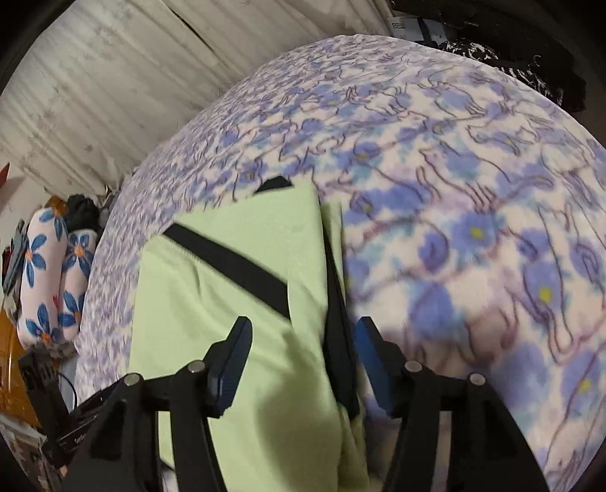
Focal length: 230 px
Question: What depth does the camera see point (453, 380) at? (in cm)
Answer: 6.6 cm

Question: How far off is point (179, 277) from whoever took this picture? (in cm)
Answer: 23.8 cm

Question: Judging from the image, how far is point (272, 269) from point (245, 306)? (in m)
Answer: 0.038 m

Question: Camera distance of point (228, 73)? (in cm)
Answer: 88.6 cm

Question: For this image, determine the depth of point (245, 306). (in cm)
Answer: 18.3 cm

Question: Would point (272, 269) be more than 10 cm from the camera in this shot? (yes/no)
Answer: yes

